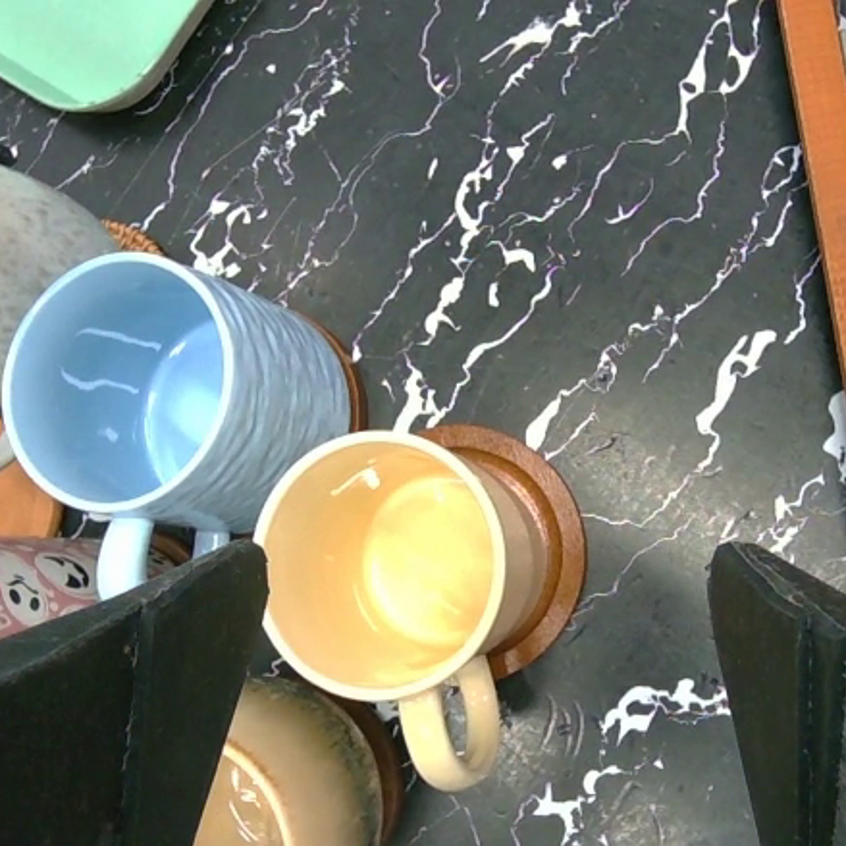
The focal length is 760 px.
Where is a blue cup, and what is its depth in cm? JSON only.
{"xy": [168, 394], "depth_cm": 33.9}
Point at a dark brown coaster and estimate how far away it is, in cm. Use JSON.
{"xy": [507, 457], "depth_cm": 31.8}
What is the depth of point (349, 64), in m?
0.36
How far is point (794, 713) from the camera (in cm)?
10.6
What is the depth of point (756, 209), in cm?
32.6
